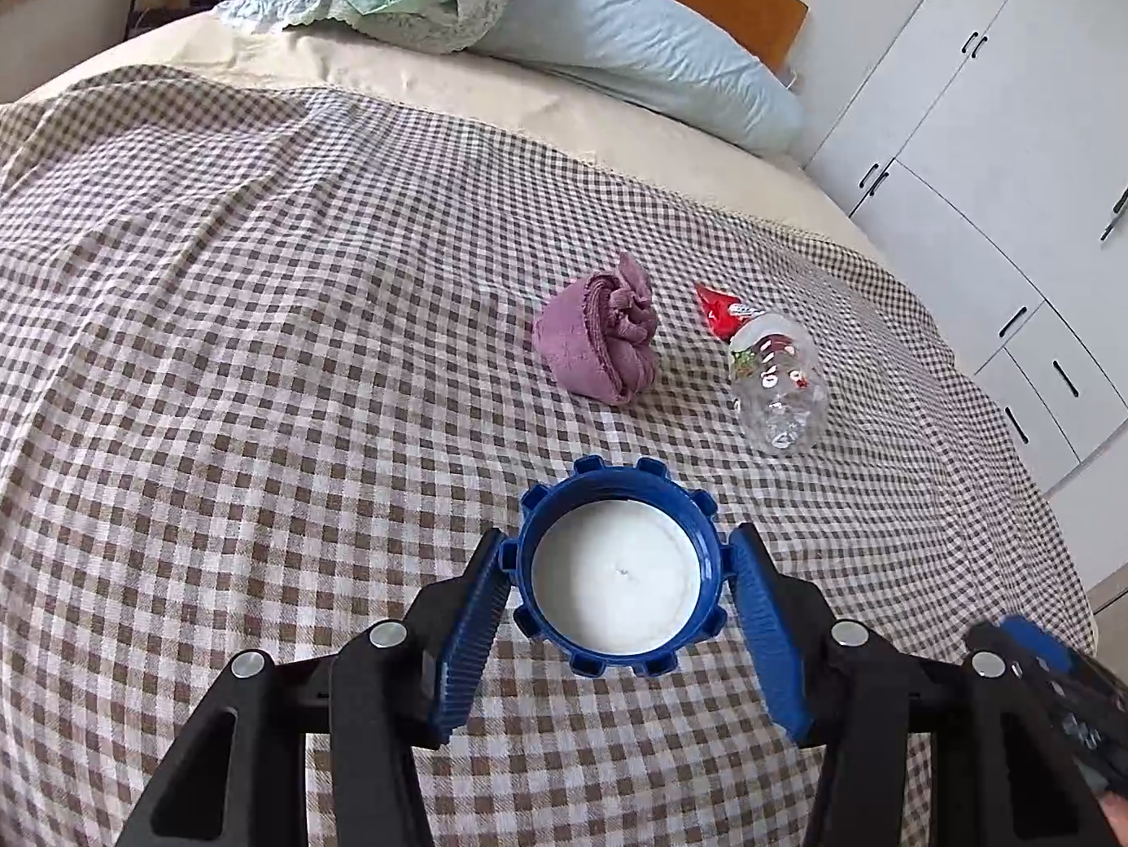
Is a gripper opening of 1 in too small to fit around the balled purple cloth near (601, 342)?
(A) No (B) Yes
B
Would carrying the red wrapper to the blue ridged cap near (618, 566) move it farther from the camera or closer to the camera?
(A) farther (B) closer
B
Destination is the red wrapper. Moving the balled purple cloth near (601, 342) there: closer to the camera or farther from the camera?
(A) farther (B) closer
A
